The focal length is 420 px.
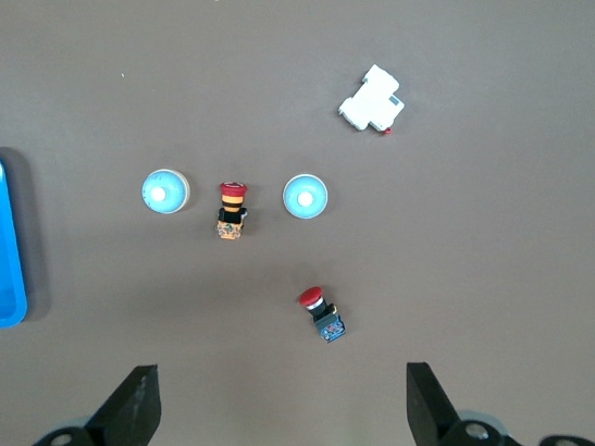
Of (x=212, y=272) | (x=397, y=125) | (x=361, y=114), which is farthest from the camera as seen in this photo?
(x=212, y=272)

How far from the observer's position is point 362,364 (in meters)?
0.654

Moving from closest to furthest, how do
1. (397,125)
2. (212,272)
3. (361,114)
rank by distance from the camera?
(361,114)
(397,125)
(212,272)

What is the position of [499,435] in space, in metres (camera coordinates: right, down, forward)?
(0.050, 0.052, 0.101)

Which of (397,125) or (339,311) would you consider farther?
(339,311)

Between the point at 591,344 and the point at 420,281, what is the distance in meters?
0.288

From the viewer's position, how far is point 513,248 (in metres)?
0.612

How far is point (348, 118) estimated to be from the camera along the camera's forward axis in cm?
55.4

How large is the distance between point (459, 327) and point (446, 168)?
246 mm

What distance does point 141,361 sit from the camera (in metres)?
0.666

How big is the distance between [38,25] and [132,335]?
0.463m

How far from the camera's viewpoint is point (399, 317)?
0.638 m

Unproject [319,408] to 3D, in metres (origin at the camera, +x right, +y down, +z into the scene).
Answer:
(0.035, 0.295, 0.670)

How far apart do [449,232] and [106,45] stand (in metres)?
0.553

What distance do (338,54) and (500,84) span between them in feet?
0.750

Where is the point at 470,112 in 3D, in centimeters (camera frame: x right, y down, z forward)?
(24.3, -15.5, 57.9)

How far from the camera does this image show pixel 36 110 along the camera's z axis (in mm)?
602

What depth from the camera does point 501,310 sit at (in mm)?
630

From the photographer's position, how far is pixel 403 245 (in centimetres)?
61.7

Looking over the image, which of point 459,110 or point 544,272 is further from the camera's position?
point 544,272

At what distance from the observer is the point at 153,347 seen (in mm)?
661

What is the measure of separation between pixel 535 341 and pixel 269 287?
1.375 feet

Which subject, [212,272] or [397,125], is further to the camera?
[212,272]
